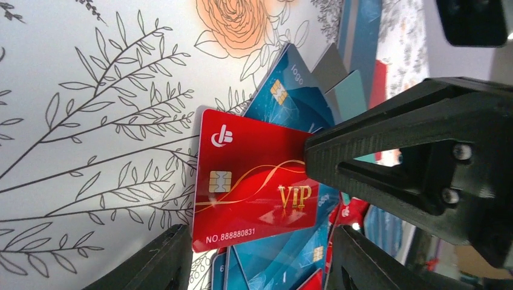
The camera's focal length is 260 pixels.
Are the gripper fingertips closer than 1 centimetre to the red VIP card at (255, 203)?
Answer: nope
